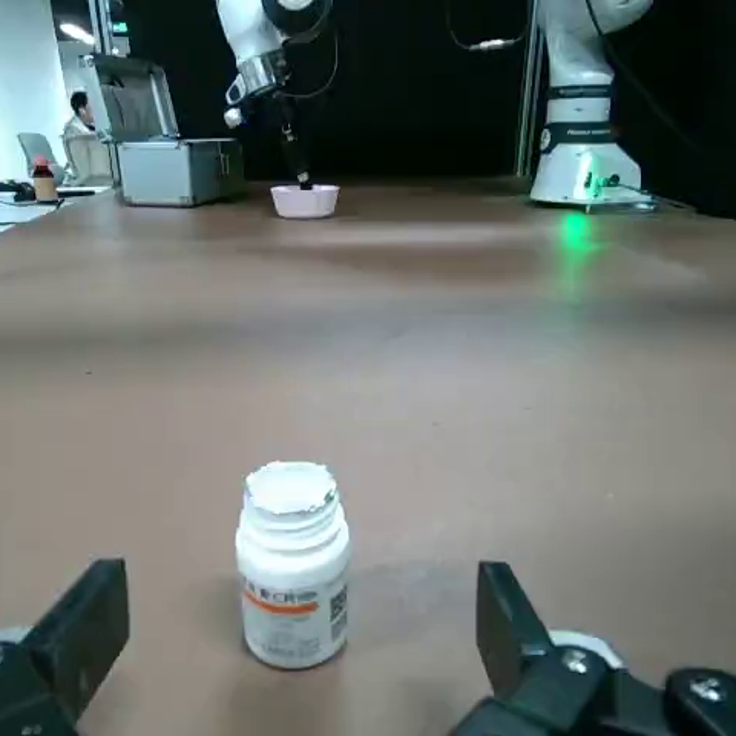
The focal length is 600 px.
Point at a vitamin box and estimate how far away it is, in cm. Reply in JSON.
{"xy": [292, 568], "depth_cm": 16.4}
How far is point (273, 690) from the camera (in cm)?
17.2
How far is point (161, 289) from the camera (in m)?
0.590
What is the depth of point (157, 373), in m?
0.390
